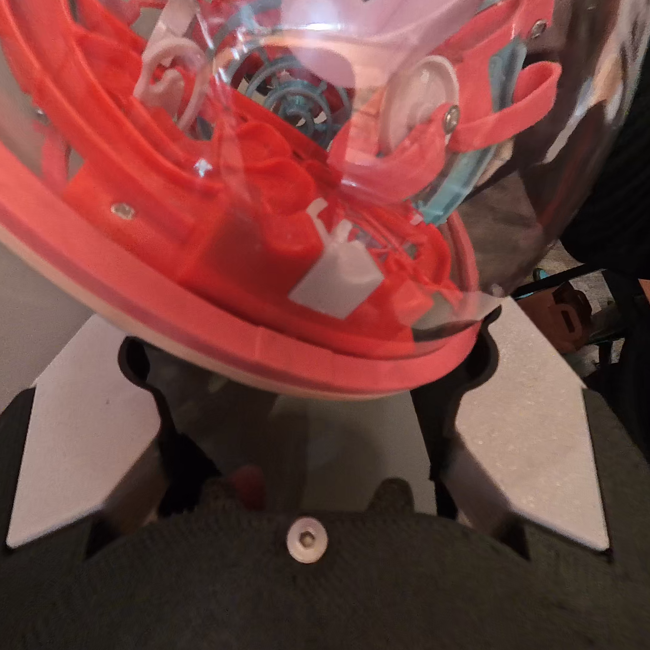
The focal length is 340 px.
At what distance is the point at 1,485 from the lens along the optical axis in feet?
0.193

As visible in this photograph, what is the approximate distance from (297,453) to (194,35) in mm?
165

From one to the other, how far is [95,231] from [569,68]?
8.8 centimetres

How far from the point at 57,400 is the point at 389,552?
75mm

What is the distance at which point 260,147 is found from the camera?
5.4 cm

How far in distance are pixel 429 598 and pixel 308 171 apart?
6.6 cm

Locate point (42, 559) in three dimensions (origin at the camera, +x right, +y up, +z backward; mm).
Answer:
(-43, -35, -50)

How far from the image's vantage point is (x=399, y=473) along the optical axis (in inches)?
8.31

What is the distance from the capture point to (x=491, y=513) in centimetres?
6.4

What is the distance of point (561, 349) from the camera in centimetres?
173.5

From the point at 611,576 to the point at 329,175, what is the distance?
0.075 meters

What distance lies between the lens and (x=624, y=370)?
295 mm

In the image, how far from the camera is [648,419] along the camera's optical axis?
0.858 ft

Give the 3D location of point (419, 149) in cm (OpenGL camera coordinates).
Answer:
(1.7, 3.2, -5.9)

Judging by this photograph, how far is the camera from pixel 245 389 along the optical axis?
0.164 meters

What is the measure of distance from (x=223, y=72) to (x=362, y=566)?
0.256 feet

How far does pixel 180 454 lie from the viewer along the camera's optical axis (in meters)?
0.138

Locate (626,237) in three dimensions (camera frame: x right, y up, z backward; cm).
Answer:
(27.1, 8.1, -31.4)
